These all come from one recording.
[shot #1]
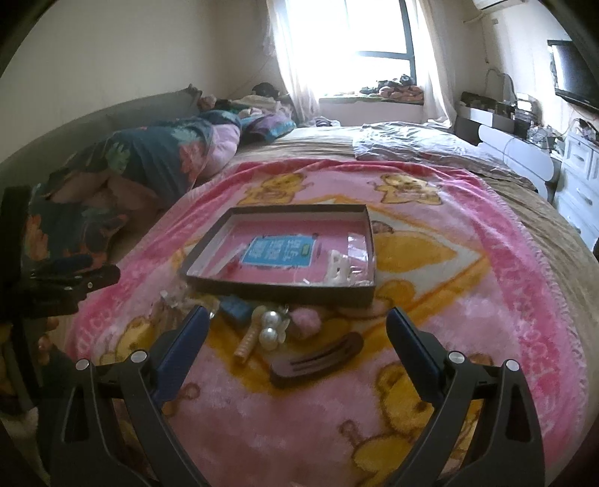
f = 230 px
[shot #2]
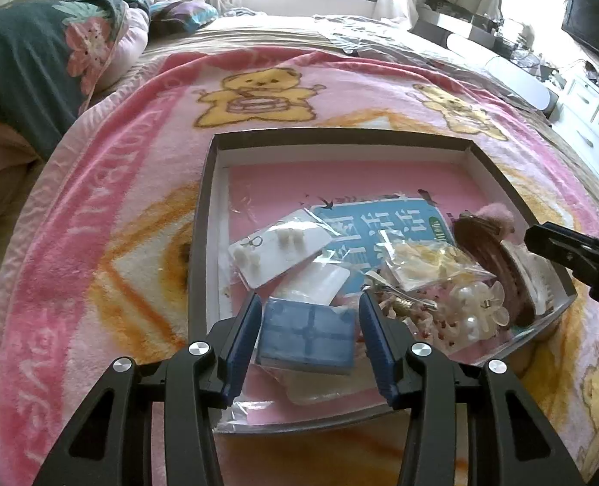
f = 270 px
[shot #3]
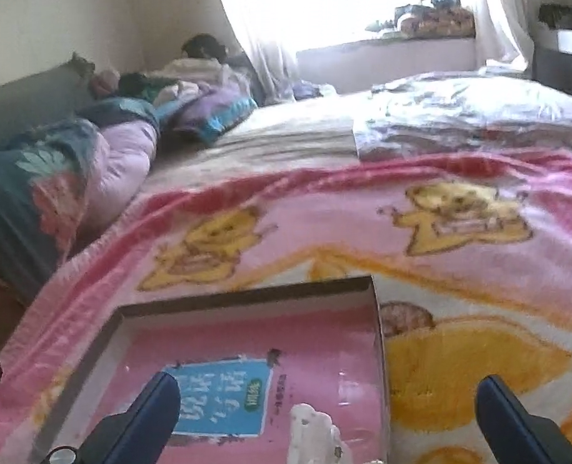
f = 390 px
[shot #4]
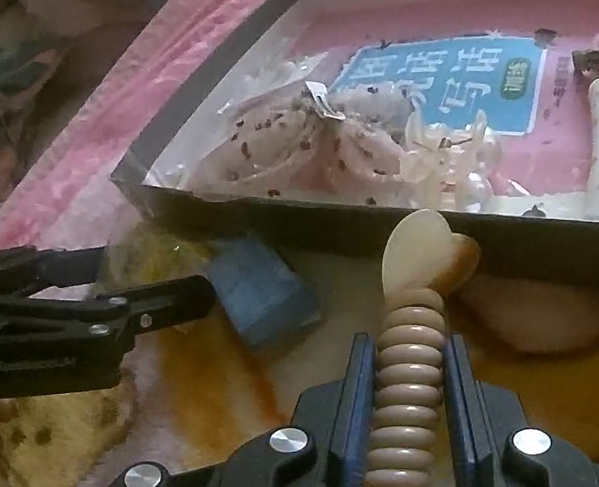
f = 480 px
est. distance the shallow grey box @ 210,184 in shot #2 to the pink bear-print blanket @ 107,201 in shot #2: 5.1 inches
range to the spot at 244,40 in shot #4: 12.5 inches
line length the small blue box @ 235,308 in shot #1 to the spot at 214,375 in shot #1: 3.7 inches
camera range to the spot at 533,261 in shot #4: 5.4 inches
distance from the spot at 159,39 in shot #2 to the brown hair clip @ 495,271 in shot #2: 46.5 inches
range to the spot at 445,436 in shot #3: 8.9 inches
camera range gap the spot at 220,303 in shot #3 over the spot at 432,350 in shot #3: 3.9 inches
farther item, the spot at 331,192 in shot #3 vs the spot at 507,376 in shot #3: the spot at 331,192 in shot #3
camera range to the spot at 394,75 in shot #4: 9.9 inches
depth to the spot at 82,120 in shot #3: 33.0 inches
